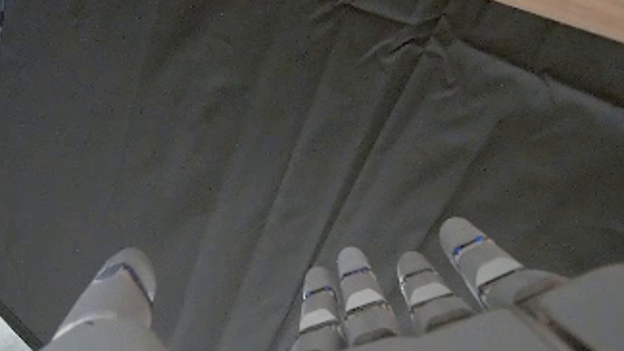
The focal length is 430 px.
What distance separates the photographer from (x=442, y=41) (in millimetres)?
528

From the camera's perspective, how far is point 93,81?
70.3 centimetres

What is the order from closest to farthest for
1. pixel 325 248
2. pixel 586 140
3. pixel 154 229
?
pixel 586 140 → pixel 325 248 → pixel 154 229

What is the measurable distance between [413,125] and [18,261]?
78.8 cm

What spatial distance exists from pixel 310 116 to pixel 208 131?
158 millimetres

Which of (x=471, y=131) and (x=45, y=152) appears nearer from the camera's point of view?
(x=471, y=131)

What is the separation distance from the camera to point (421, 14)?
1.752 feet

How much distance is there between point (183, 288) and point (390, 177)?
35.4cm

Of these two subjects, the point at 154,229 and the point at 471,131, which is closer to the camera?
the point at 471,131

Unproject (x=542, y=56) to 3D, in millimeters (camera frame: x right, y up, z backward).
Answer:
(230, 107, -499)

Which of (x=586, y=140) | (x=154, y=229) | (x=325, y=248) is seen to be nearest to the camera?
(x=586, y=140)

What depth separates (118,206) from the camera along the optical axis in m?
0.69

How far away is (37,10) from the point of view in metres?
0.74

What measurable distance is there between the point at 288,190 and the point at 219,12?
0.25 meters

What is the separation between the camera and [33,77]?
752 mm

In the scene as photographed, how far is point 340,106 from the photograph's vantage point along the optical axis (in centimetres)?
56.2

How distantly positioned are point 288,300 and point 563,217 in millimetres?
328

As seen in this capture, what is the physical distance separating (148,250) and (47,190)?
0.857ft

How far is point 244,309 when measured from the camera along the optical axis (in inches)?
23.87

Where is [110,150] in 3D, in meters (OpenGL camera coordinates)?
(-0.343, 0.039, -0.691)

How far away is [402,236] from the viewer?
537mm

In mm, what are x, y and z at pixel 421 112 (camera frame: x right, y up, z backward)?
(121, 63, -532)
